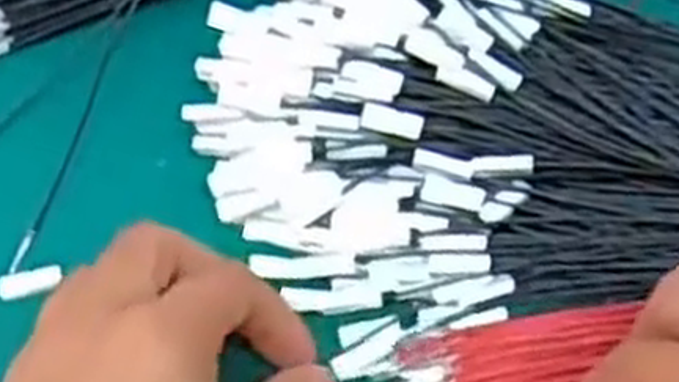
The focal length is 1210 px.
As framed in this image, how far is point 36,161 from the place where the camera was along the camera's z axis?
0.430m

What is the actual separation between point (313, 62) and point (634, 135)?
0.107 m

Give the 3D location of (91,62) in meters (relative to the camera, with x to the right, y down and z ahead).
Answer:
(-0.086, -0.045, 0.443)

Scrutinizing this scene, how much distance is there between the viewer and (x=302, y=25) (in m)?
0.398

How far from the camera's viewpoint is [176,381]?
307 mm

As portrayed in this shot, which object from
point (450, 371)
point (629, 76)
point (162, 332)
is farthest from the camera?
point (629, 76)

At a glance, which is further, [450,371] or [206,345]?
[450,371]

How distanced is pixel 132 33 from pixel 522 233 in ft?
0.520

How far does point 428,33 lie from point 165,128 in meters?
0.100

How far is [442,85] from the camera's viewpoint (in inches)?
15.51

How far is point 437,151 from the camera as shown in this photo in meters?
0.390

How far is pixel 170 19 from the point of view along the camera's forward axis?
0.440 meters

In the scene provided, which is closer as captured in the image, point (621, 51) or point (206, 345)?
point (206, 345)

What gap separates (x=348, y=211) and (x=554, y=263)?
0.067 m

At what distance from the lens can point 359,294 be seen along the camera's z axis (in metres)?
0.383

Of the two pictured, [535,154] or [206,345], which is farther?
[535,154]

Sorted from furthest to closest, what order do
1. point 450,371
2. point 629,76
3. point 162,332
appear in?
point 629,76
point 450,371
point 162,332

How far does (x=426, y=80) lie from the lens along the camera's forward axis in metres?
0.395

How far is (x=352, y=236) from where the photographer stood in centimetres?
38.1

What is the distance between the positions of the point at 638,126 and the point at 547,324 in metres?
0.074

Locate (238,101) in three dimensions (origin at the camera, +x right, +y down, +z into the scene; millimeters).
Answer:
(-32, -28, 396)

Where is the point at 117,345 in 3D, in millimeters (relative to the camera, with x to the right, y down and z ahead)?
(-56, 39, 312)

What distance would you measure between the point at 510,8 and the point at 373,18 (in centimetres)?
4.6
